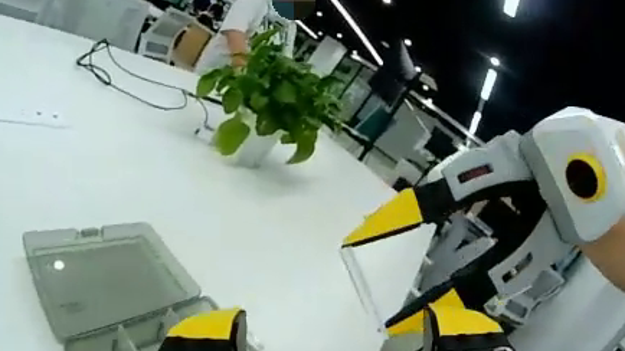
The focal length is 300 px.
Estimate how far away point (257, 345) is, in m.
0.24
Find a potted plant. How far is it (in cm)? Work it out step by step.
Position in the image: (275, 99)
Endpoints: (217, 146), (313, 72)
Apparent size = √((313 − 217)² + (146 − 72)²) = 121 px
True size ≈ 26.9 cm
Depth = focal length × true size / apparent size = 300 × 26.9 / 121 = 66.7 cm
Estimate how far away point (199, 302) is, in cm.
25.0
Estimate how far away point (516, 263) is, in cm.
15.0
